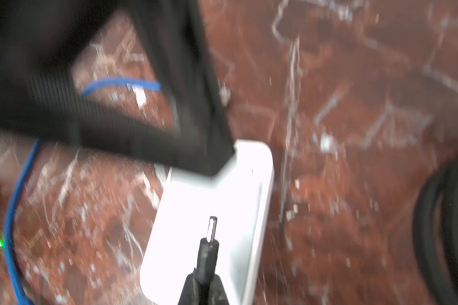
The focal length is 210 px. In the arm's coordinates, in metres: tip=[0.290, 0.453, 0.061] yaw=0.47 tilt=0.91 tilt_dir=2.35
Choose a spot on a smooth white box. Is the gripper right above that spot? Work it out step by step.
Smooth white box: at (235, 208)
Going straight down, the gripper lands at: (227, 273)
Gap right in the picture ≈ 0.013 m
Gap up in the picture ≈ 0.036 m
Picture right, in the arm's axes = (cos(yaw), sin(yaw)) = (cos(0.47), sin(0.47)) = (0.892, 0.453)
Picture up, in the arm's axes = (-sin(yaw), cos(yaw)) = (-0.453, 0.892)
Move = gap right × picture right + gap up × picture up = 0.013 × (0.892, 0.453) + 0.036 × (-0.453, 0.892) = (-0.005, 0.038) m
New position = tip + move = (0.290, 0.453) + (-0.005, 0.038) = (0.285, 0.491) m
Distance to move = √((-0.005)² + 0.038²) = 0.038 m
Lined up (within 0.02 m)? 0.038 ≥ 0.02, so no
